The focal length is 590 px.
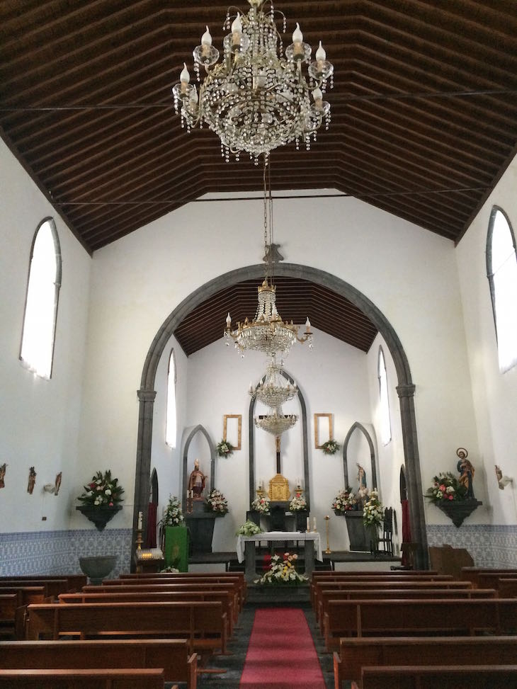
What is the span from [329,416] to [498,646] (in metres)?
14.8

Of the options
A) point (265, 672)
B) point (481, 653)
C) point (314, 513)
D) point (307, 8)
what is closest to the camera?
point (481, 653)

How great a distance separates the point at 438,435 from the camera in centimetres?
1134

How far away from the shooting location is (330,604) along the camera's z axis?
4.75 metres

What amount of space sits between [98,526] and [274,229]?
7019mm

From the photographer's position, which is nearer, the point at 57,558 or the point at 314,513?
the point at 57,558

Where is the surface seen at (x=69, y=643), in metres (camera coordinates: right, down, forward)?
(-1.02, 1.62, 3.18)

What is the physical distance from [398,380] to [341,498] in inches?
234

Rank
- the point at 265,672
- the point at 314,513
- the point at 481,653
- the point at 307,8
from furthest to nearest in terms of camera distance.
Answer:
the point at 314,513
the point at 307,8
the point at 265,672
the point at 481,653

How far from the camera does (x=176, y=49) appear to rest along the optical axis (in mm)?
8445

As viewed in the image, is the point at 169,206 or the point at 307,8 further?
the point at 169,206

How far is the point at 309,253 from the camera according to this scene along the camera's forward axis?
12570 mm

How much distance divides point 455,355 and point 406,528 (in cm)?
402

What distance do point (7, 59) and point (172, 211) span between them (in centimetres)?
554

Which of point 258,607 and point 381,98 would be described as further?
point 258,607

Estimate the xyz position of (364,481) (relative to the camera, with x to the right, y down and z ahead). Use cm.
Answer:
(310, 402, 1714)

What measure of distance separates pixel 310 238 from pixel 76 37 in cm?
638

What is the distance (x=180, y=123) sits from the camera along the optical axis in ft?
32.7

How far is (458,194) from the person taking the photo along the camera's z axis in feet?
35.1

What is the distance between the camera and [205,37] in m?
4.75

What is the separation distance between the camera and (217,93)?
16.7ft

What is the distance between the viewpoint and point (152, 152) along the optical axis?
34.2ft

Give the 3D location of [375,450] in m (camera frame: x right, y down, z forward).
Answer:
(3.42, 3.10, 17.11)
